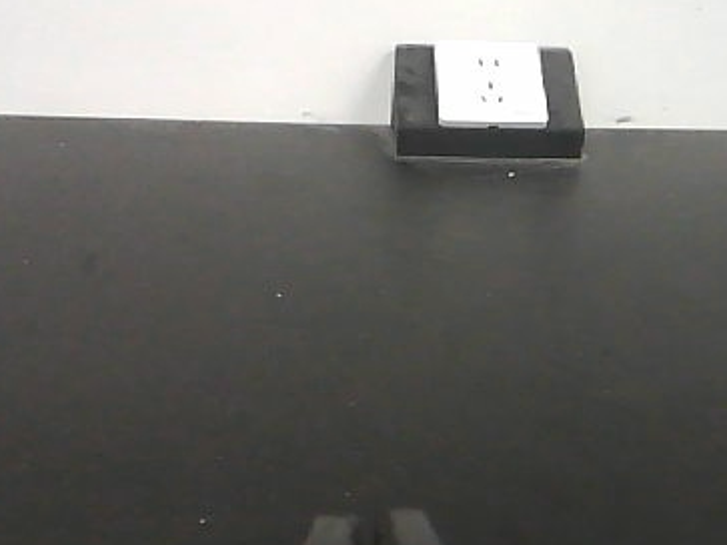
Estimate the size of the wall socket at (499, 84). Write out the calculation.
Real size ≈ 8.5 cm
Edges: (437, 84), (543, 84)
Size in pixels = 543 - 437 = 106 px
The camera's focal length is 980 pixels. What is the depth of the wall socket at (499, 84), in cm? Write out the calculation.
Distance = focal length * real size / size in pixels = 980 * 8.5 / 106 = 78.6 cm
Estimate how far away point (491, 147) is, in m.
0.767
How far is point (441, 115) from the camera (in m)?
0.762
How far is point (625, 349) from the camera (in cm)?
50.2
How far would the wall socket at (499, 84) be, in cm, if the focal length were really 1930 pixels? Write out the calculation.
Distance = focal length * real size / size in pixels = 1930 * 8.5 / 106 = 154.8 cm
